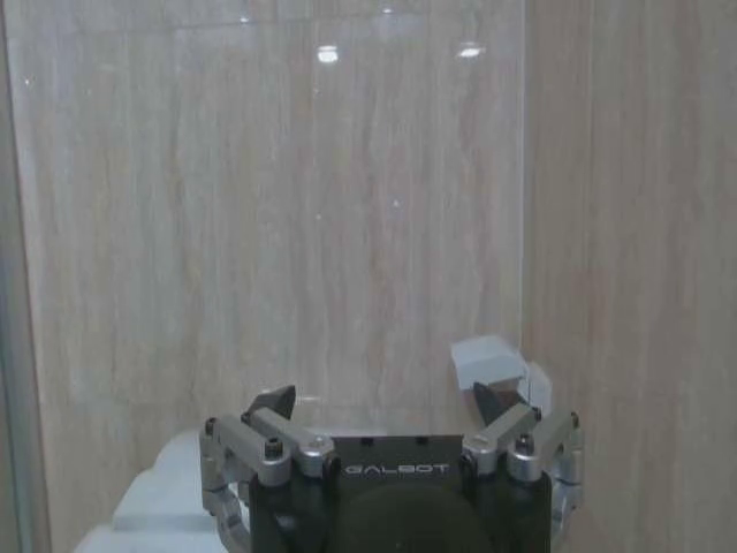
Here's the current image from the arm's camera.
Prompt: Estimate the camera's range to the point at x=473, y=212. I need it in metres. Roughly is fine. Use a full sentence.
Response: The range from the camera to the point at x=473, y=212 is 0.72 metres.

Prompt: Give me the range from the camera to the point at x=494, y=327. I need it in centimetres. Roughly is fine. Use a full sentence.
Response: The depth of the point at x=494, y=327 is 72 centimetres.

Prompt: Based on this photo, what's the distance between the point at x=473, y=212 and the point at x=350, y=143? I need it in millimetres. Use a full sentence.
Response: The vector from the point at x=473, y=212 to the point at x=350, y=143 has a length of 258 millimetres.

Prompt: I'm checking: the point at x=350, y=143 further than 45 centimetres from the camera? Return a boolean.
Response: true

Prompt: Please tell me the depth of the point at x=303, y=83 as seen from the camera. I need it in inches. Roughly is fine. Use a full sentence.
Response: The estimated depth of the point at x=303, y=83 from the camera is 29 inches.

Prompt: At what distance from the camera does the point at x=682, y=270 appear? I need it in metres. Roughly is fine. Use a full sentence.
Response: The estimated depth of the point at x=682, y=270 from the camera is 0.32 metres.

